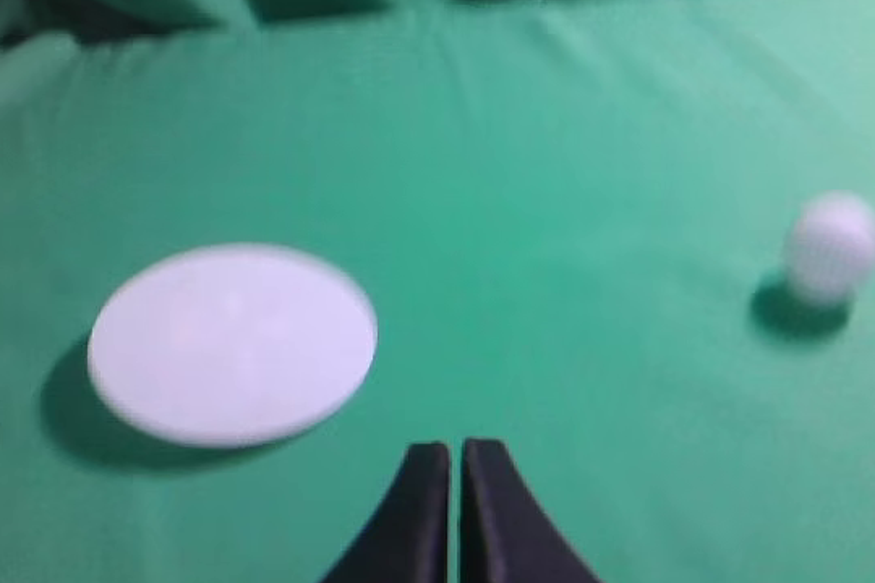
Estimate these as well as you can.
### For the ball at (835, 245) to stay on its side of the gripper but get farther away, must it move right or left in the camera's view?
Right.

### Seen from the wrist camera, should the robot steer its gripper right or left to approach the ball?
Right.

